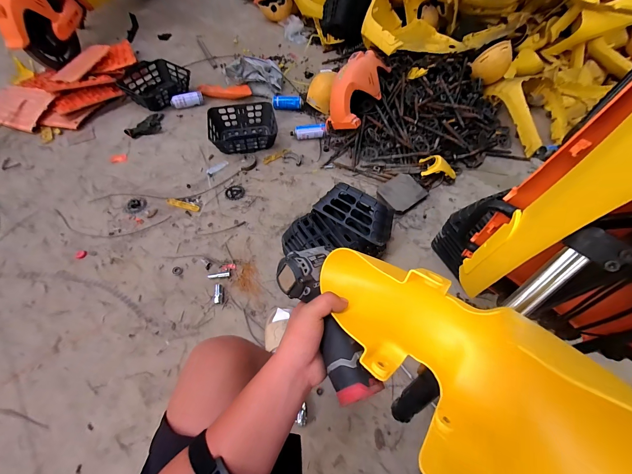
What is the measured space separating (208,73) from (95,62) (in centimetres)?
62.0

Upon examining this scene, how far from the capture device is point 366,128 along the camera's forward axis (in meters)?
1.44

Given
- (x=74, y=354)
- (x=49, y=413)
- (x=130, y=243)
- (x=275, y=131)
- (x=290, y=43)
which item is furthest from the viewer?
(x=290, y=43)

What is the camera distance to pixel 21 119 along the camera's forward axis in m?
1.45

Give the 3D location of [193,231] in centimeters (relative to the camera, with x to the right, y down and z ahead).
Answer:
(-49.8, -2.3, 112.8)

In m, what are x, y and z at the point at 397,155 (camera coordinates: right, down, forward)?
(0.417, -0.414, 1.406)

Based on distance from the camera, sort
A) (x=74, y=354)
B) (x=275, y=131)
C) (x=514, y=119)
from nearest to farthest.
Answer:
(x=74, y=354) → (x=275, y=131) → (x=514, y=119)

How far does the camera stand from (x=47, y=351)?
86.1 centimetres

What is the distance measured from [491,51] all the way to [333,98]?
901 millimetres

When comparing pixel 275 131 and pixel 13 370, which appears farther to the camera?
pixel 275 131

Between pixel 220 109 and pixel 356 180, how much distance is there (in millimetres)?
806

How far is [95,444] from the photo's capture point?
77.1cm

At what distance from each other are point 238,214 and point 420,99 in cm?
112.1

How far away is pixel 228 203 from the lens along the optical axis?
48.10 inches

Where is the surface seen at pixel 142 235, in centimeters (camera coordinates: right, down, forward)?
(-70.2, -0.5, 111.9)

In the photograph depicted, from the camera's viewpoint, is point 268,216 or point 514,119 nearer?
point 268,216

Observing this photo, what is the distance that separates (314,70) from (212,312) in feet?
5.50

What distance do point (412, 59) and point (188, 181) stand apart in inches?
57.67

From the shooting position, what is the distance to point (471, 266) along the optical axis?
48.5 cm

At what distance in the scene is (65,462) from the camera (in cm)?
73.7

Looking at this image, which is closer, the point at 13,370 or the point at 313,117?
the point at 13,370

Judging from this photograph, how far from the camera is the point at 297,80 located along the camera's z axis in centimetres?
179.4

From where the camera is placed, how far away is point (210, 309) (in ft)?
3.18
